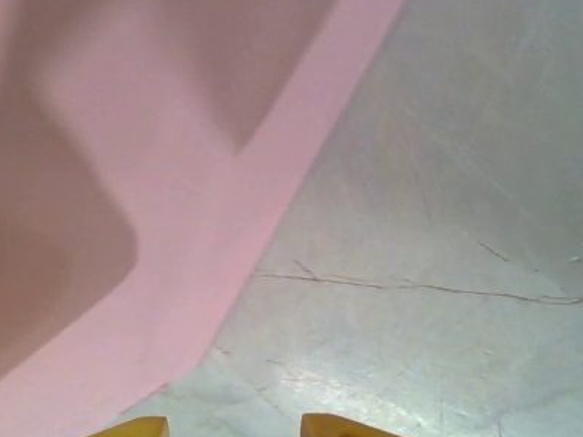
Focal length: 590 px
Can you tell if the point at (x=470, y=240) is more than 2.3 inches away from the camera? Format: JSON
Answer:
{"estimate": true}
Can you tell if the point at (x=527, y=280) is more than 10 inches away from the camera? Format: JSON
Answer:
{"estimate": false}
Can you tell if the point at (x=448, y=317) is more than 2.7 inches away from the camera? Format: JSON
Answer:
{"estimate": true}
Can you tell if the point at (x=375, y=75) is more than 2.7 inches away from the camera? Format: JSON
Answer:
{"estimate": true}
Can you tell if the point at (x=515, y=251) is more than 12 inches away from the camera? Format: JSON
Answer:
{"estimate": false}
